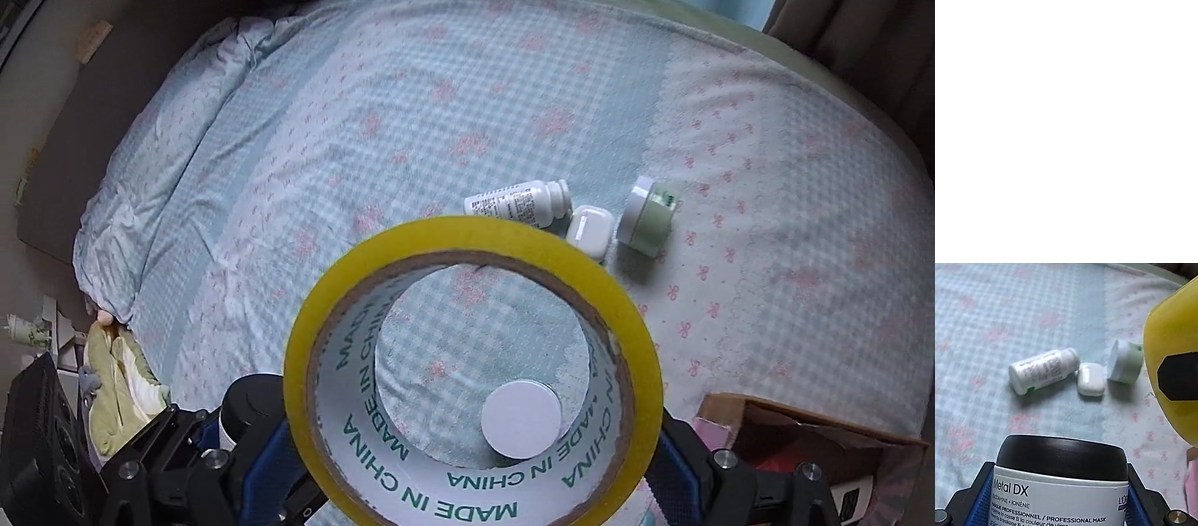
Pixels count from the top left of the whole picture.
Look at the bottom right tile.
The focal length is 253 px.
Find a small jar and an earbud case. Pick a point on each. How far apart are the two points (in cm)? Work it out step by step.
Small jar: pixel (1124, 366), depth ≈ 38.1 cm
Earbud case: pixel (1090, 386), depth ≈ 39.6 cm
Difference in the image plane ≈ 5.9 cm
Depth difference = 39.6 - 38.1 = 1.5 cm
Distance = √(difference in the image plane² + depth difference²) = √(5.9² + 1.5²) = 6.1 cm
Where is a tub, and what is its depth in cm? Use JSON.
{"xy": [1058, 505], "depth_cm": 7.3}
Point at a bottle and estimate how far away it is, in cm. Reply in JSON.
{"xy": [1041, 374], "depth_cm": 36.8}
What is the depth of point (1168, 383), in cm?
9.9
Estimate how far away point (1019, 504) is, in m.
0.08
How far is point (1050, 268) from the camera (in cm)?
55.5
